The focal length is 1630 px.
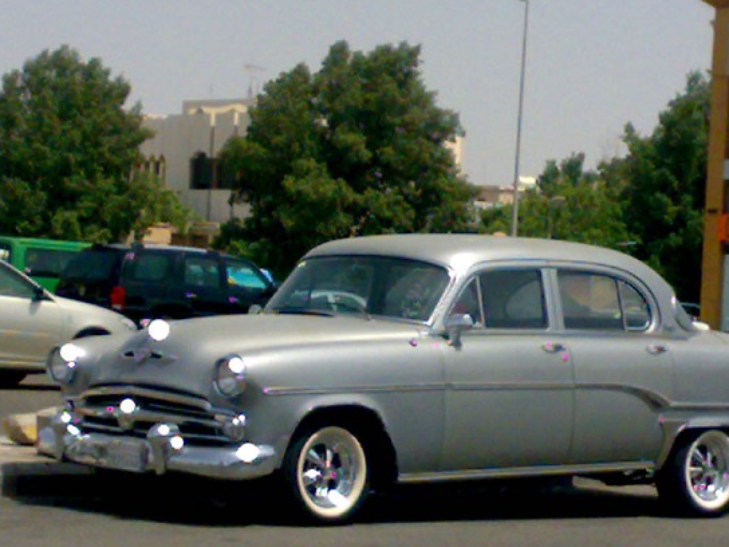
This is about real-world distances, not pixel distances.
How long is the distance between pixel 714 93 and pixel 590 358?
147ft

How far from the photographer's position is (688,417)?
10.7 meters

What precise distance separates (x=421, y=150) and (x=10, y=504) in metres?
40.0

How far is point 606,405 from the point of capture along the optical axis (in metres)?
10.3

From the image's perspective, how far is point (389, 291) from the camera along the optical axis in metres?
9.96

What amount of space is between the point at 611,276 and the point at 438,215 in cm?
3904

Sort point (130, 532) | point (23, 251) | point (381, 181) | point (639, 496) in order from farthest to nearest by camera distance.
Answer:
point (381, 181) → point (23, 251) → point (639, 496) → point (130, 532)

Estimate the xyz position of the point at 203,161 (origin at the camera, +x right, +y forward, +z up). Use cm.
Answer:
(-734, 7392, 509)

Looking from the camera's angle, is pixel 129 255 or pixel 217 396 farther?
pixel 129 255

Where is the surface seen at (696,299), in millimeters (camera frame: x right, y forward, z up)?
(14180, 69403, -1118)

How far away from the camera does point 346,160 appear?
49477 millimetres

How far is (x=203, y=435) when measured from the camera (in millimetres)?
8850

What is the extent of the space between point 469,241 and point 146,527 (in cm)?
281

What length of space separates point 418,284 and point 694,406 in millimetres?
2145

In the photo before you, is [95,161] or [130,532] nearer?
[130,532]

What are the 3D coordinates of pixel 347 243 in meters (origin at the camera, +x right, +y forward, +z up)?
(-0.11, 10.48, 0.19)

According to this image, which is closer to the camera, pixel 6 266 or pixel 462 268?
pixel 462 268

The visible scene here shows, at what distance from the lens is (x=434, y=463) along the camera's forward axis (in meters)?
9.51

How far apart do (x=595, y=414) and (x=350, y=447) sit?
1.83 meters

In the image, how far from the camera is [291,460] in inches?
352

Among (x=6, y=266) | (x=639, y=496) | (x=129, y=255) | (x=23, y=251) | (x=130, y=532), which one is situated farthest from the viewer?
(x=23, y=251)

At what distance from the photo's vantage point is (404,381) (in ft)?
30.6

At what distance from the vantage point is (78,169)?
5094 cm
